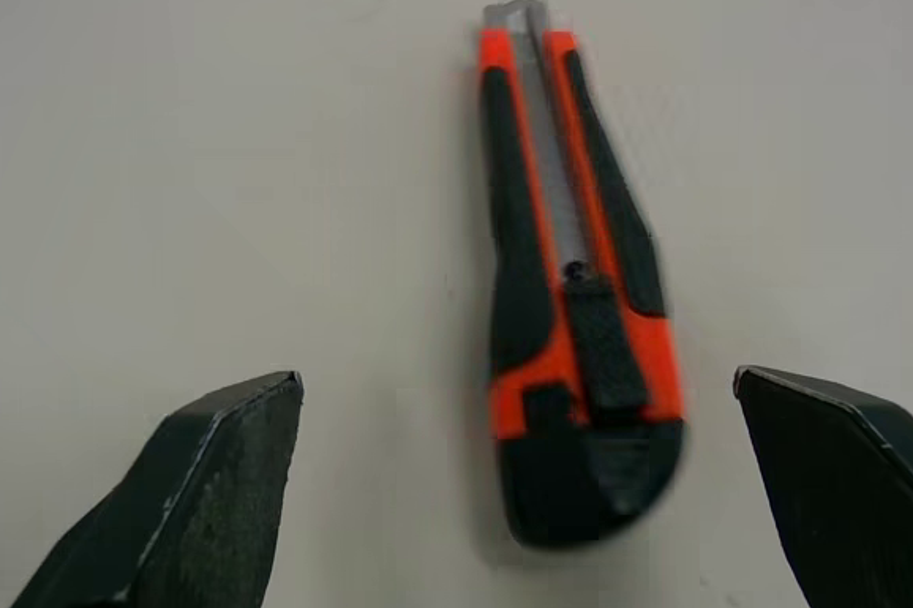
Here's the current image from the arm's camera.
Prompt: More than 2 in wide: is that true of the utility knife at [571, 348]?
Response: Nope.

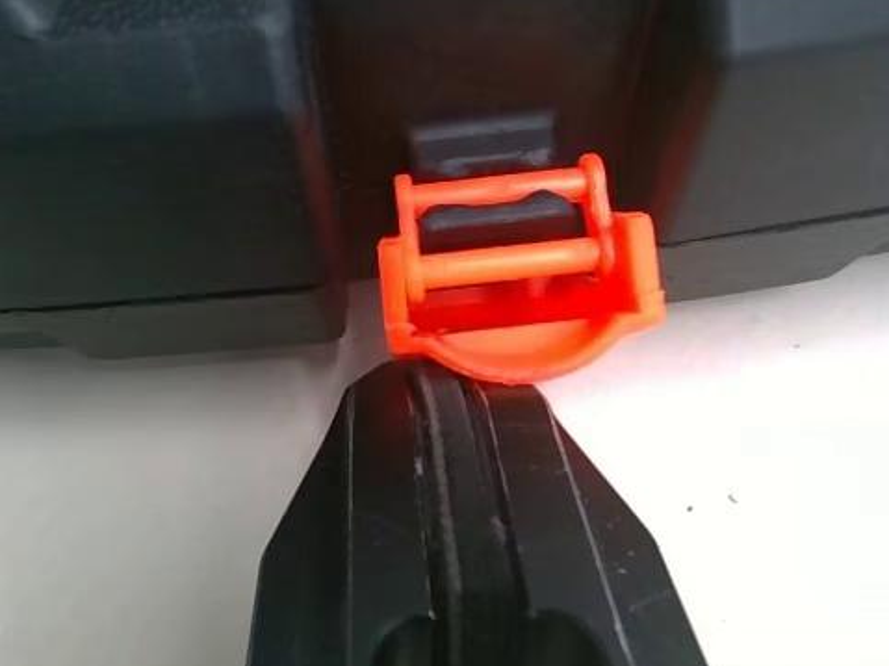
Prompt: More than 2.5 in wide: is that true of the orange plastic latch at [520, 281]?
Response: Nope.

